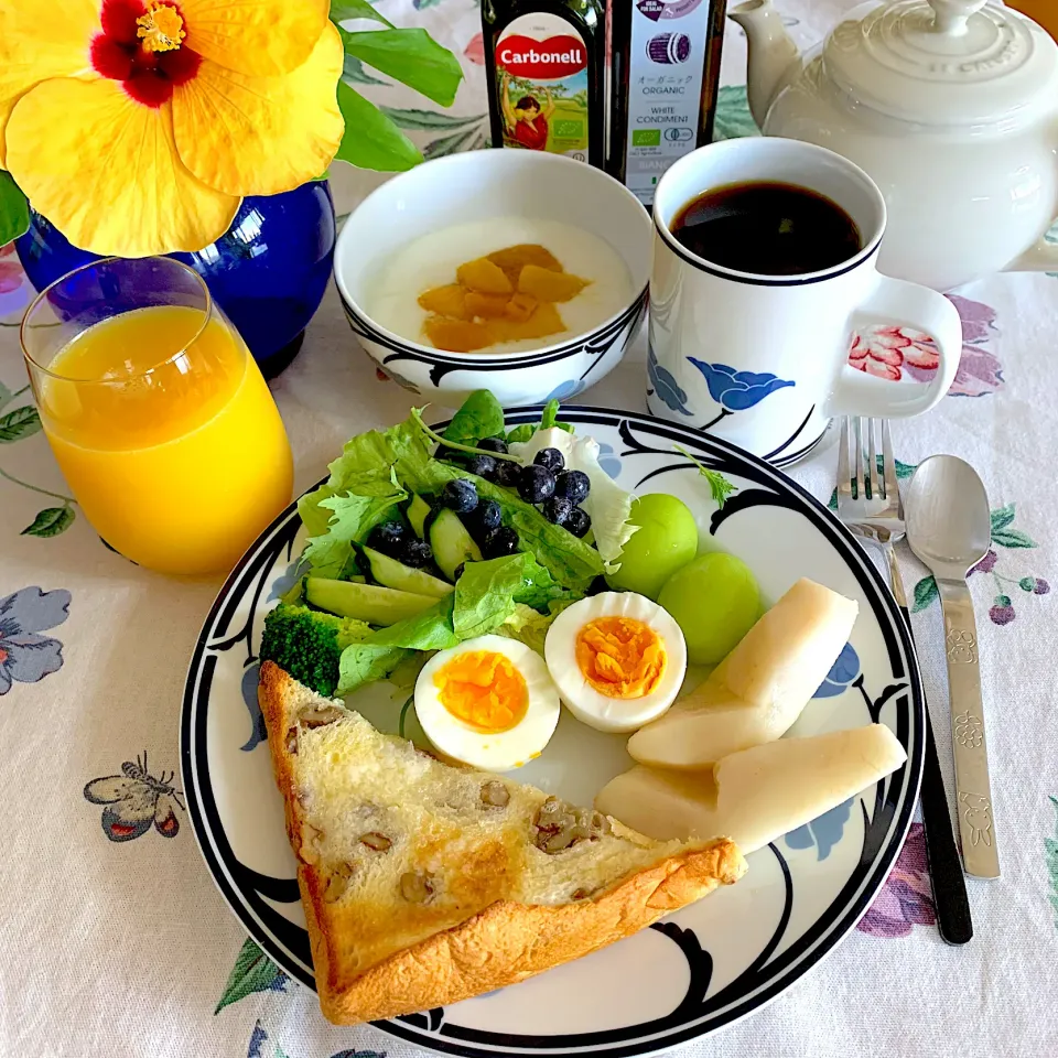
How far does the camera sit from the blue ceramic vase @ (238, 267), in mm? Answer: 520
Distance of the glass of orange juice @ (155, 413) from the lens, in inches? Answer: 18.7
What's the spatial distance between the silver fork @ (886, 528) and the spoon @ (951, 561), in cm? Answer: 2.4
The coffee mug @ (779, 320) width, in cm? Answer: 8.3
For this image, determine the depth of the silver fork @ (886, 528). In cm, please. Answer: 51.5
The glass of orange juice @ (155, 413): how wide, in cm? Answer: 6.9
